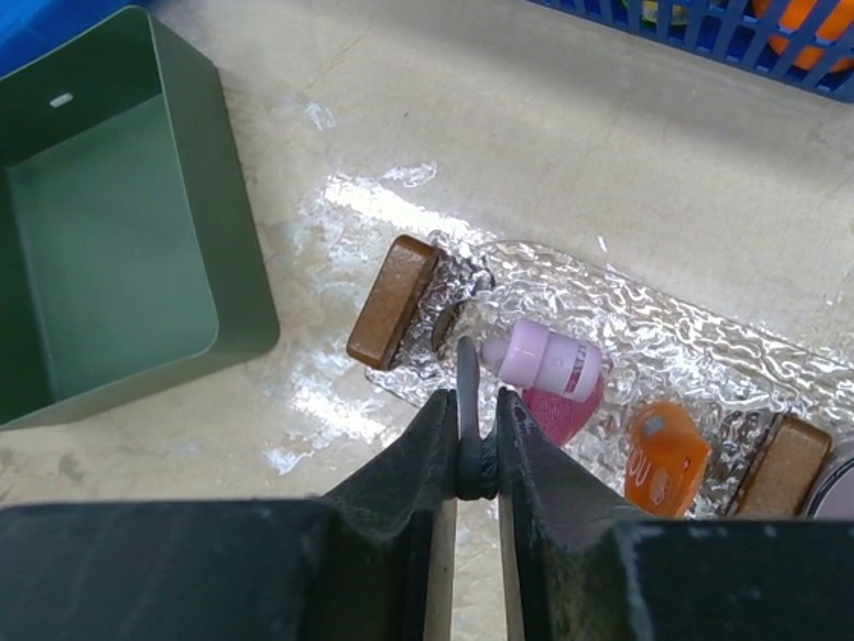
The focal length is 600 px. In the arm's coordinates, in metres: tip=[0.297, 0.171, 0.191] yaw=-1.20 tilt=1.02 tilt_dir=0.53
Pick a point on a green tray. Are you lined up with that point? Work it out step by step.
Green tray: at (128, 292)
Spot straight below the gripper: (563, 403)
Offset right in the image: about -0.285 m
Offset up in the image: about 0.072 m
Image right, in the arm's axes = (cos(yaw), sin(yaw)) = (cos(-1.20), sin(-1.20)) = (0.362, -0.932)
Image up, in the arm's axes = (-sin(yaw), cos(yaw)) = (0.932, 0.362)
Move = offset right * image right + offset up * image up = -0.285 * (0.362, -0.932) + 0.072 * (0.932, 0.362) = (-0.036, 0.292) m
Target = tip + move = (0.297, 0.171) + (-0.036, 0.292) = (0.261, 0.463) m
Distance to move = sqrt((-0.036)^2 + 0.292^2) = 0.294 m
Lined up (within 0.02 m)? 0.294 >= 0.02, so no
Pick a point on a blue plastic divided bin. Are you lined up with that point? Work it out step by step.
Blue plastic divided bin: at (695, 2)
Spot straight below the gripper: (563, 403)
Offset right in the image: about 0.069 m
Offset up in the image: about 0.172 m
Image right, in the arm's axes = (cos(yaw), sin(yaw)) = (cos(-1.20), sin(-1.20)) = (0.362, -0.932)
Image up, in the arm's axes = (-sin(yaw), cos(yaw)) = (0.932, 0.362)
Move = offset right * image right + offset up * image up = 0.069 * (0.362, -0.932) + 0.172 * (0.932, 0.362) = (0.185, -0.002) m
Target = tip + move = (0.297, 0.171) + (0.185, -0.002) = (0.482, 0.169) m
Distance to move = sqrt(0.185^2 + (-0.002)^2) = 0.185 m
Lined up (within 0.02 m)? 0.185 >= 0.02, so no
